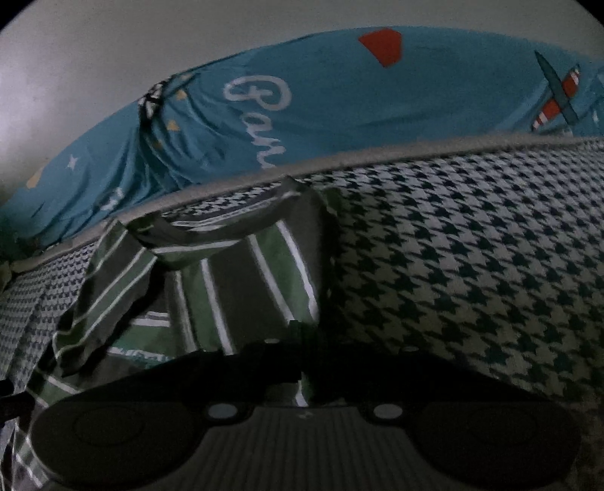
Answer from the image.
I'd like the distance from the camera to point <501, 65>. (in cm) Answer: 24.8
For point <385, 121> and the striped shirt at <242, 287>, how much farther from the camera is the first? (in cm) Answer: 9.3
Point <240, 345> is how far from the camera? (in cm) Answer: 18.1
